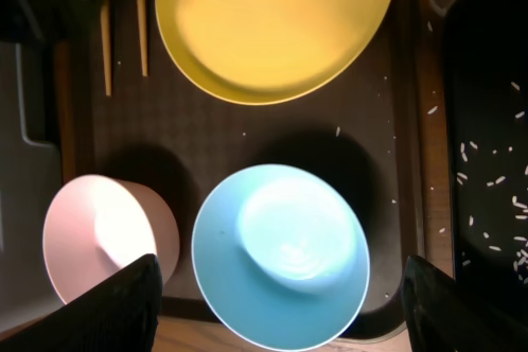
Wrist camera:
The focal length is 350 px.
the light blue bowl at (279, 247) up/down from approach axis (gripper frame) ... 10.0cm down
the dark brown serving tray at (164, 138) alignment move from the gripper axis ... 10.0cm to the left and 3.6cm down
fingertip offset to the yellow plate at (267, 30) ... 0.9cm to the left, 5.2cm up and 21.0cm forward
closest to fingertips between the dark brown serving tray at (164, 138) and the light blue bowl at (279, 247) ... the light blue bowl
